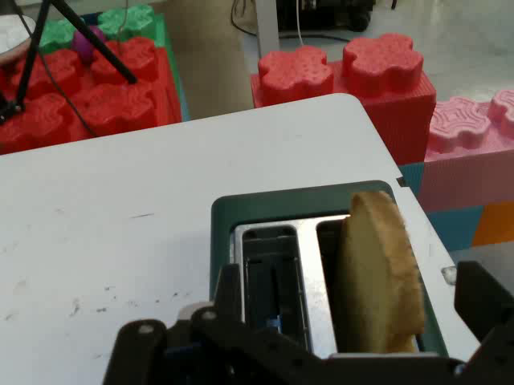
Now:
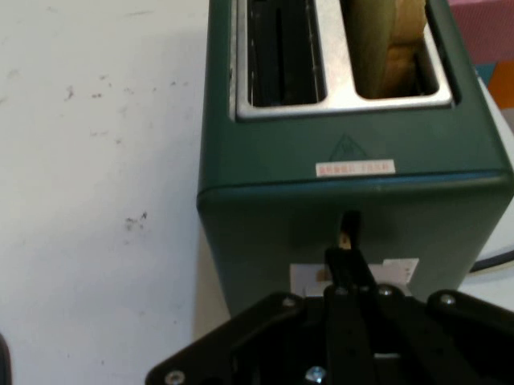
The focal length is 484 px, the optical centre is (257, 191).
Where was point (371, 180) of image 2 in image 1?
out of view
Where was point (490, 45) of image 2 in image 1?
[475, 192]
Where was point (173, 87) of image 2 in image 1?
[175, 298]
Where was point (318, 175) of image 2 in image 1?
out of view
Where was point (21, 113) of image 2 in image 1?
[27, 332]
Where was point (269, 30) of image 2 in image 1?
[265, 284]
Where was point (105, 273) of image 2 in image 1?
out of view
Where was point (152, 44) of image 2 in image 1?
[156, 249]
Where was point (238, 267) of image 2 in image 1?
out of view
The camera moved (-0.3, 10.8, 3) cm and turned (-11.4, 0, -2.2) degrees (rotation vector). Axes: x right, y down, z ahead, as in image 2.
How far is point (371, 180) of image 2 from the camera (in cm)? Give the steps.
Same point in image 1: out of view, so can't triangulate
Depth by eye ≈ 19.1 cm
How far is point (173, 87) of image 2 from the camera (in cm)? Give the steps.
Same point in image 1: (175, 298)
Lens distortion: small
Corrected for the turn = (175, 298) rotated by (11.4, 0, 2.2) degrees = (175, 197)
Shift in y = 197 − 87 = 110 px
Pixels from centre = 197 − 191 = 6 px
Depth = (focal length × move down − pixels from centre × move ahead) ÷ shift = (484 × 10.8 − 6 × 3) ÷ 110 = (5227.2 − 18) ÷ 110 = 5209.2 ÷ 110 = 47.4 cm
